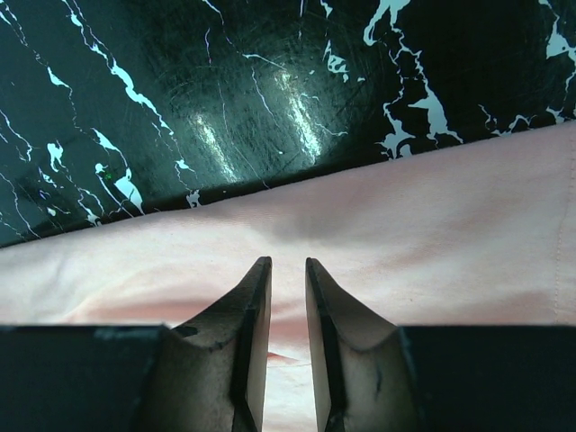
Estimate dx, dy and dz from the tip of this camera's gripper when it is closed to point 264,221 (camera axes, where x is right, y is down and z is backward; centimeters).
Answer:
(-1.2, -1.8, -2.2)

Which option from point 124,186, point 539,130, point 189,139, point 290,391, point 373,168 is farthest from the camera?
point 290,391

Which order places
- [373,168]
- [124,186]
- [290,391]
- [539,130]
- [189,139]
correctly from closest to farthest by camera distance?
1. [539,130]
2. [373,168]
3. [189,139]
4. [124,186]
5. [290,391]

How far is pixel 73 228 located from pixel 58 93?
9.9 centimetres

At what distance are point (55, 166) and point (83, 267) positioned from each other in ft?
0.276

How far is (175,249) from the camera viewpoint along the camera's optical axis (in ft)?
0.677

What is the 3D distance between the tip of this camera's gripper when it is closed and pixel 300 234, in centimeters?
2.3

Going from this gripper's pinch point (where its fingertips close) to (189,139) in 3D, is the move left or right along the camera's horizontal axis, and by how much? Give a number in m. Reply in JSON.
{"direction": "left", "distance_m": 0.045}

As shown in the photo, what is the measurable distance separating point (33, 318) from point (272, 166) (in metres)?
0.304

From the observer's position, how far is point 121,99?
159 mm

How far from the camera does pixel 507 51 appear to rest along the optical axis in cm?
10.3

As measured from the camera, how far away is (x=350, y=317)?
84 millimetres

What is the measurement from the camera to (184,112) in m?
0.152

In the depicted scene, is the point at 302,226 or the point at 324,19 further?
the point at 302,226

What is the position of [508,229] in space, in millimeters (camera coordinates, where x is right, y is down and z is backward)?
(82, 4, -132)

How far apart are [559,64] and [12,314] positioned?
429 millimetres

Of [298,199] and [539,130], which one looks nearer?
[539,130]

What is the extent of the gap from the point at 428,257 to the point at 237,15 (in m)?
0.121

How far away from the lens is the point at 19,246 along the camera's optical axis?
27.2 cm

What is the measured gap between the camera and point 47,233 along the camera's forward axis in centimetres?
25.1

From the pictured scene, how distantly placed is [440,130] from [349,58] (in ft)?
0.132

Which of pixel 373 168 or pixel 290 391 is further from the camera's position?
pixel 290 391

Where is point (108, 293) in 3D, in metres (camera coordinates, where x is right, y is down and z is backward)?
(-0.137, 0.055, -0.262)

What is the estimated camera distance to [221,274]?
207 mm

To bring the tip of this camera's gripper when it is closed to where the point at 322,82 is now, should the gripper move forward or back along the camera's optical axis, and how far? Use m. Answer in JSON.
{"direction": "back", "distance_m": 0.023}

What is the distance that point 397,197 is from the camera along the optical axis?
14.0cm

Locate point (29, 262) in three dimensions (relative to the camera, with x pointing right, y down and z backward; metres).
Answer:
(-0.209, 0.034, -0.278)
